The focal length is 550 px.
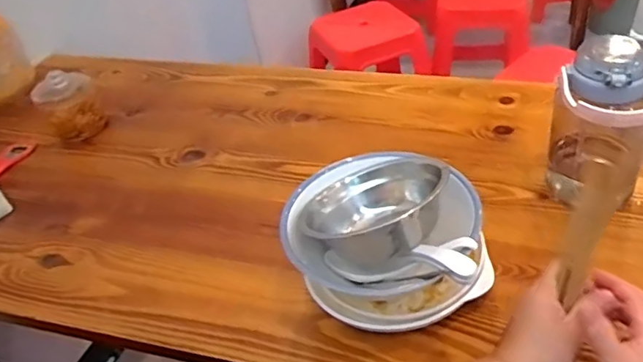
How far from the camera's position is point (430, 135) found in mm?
809

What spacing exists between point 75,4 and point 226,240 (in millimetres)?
930

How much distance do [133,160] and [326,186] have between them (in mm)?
395

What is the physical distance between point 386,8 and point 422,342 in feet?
4.62

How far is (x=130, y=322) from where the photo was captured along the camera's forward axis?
0.63 m

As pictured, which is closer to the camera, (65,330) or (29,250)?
(65,330)

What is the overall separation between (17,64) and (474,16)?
1.39 metres

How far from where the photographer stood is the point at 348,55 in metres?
1.70

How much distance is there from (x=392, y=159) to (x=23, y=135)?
64.5 cm

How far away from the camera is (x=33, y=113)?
0.94m

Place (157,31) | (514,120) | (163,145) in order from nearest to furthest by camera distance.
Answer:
(514,120)
(163,145)
(157,31)

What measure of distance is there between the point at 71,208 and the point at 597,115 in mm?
669

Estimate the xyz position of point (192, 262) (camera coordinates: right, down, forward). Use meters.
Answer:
(-0.152, 0.098, 0.691)

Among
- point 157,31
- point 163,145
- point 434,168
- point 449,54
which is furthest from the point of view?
point 449,54

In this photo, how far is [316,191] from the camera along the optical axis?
23.25 inches

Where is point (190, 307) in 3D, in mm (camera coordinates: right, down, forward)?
(-140, 138, 627)

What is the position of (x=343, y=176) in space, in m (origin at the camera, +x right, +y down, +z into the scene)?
(0.026, -0.005, 0.596)

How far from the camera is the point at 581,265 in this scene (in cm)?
46.8

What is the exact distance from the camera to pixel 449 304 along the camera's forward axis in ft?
1.75

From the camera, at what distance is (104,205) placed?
0.77 m

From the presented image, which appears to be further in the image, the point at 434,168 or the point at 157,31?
the point at 157,31

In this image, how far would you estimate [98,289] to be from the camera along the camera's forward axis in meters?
0.67

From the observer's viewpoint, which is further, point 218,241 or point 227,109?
point 227,109
